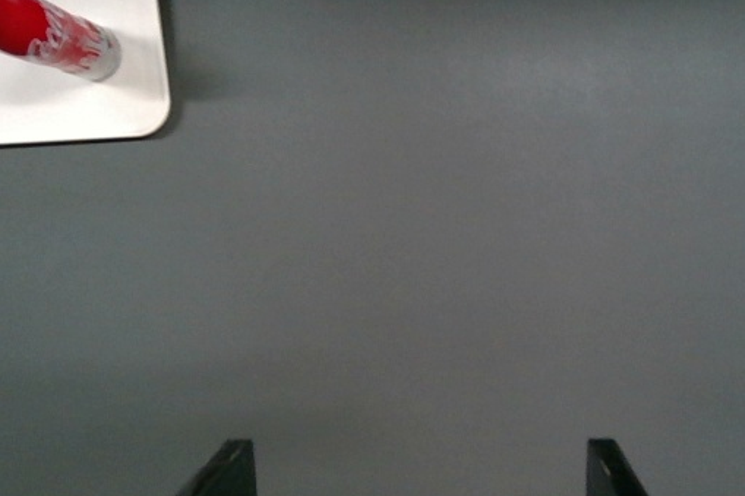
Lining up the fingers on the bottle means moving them 30 cm left and 19 cm up.
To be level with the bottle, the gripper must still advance 27 cm.
